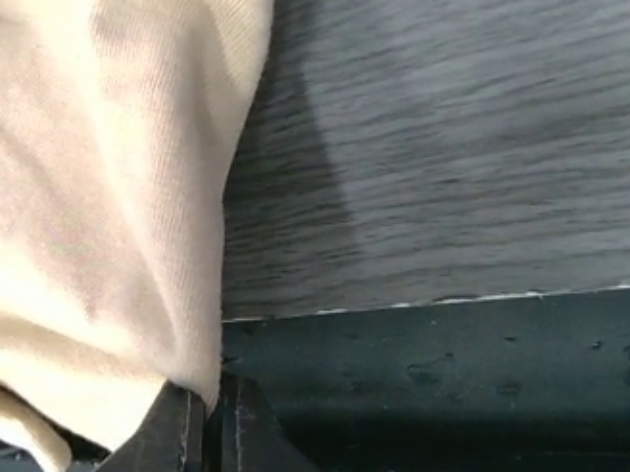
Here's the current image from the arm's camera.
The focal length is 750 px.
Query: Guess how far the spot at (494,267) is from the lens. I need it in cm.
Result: 15.3
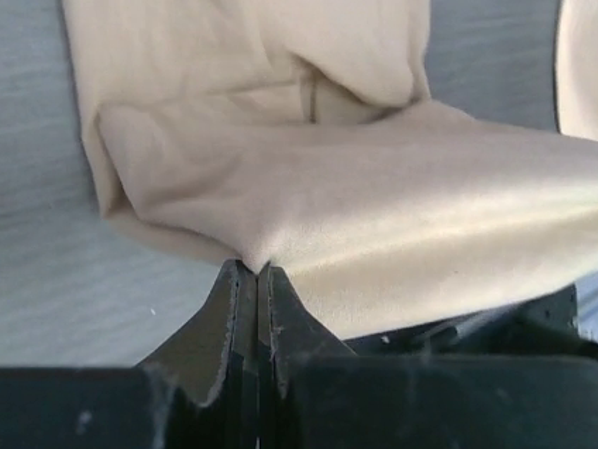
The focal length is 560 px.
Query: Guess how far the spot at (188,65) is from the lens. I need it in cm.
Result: 27.1
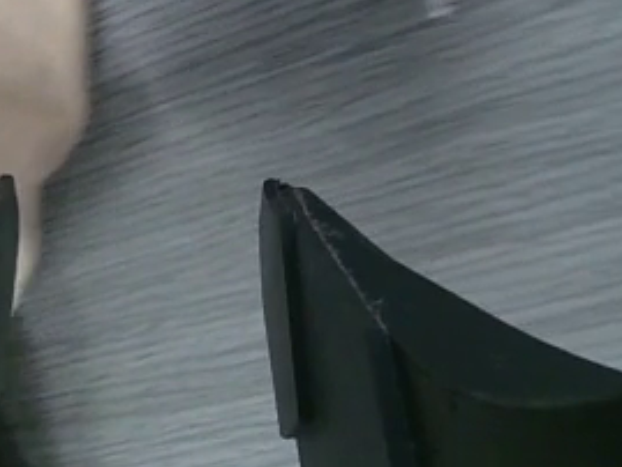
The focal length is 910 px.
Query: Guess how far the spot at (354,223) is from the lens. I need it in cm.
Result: 17.4
